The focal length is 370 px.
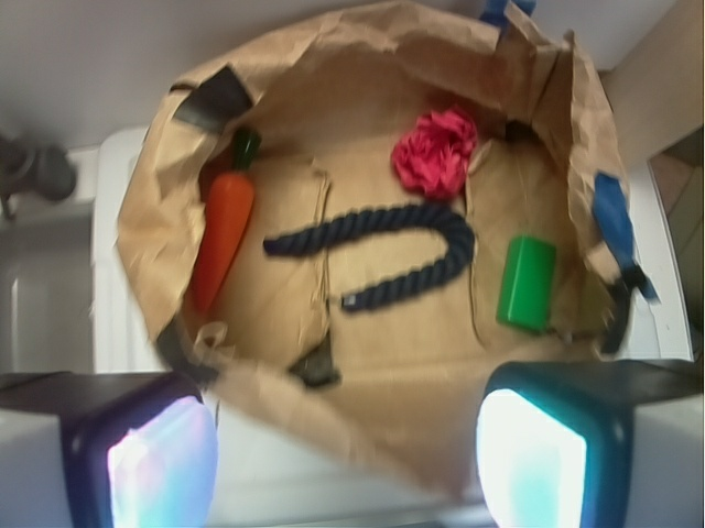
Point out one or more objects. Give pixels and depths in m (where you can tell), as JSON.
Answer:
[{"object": "carrot", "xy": [224, 233], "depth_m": 0.246}, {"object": "crumpled brown paper bag", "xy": [364, 66], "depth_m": 0.229}, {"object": "navy rope", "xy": [405, 217]}, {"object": "green block", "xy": [527, 283], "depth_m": 0.241}, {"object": "red cloth ball", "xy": [435, 152], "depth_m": 0.239}]

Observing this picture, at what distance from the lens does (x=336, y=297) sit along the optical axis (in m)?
0.250

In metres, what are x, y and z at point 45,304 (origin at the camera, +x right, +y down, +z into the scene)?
(-0.267, 0.032, 0.317)

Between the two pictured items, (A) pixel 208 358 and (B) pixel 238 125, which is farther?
(B) pixel 238 125

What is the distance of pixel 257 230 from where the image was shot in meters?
0.260

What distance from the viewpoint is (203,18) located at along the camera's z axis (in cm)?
19.6

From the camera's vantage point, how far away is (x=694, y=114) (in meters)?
0.198

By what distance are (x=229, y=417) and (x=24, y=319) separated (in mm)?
237

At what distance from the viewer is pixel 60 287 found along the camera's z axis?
0.318 meters

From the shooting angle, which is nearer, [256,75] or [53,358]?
[256,75]

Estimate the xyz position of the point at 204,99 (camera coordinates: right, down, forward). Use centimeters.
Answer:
(-6.1, -7.9, 16.6)

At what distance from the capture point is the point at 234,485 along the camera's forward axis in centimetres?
23.4

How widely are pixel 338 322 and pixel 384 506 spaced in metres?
0.124

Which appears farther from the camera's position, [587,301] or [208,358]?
[587,301]

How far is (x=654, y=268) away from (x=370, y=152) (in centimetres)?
23.6

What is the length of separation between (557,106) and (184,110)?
201 millimetres

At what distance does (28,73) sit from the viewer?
0.211 metres

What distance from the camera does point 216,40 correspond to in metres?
0.211
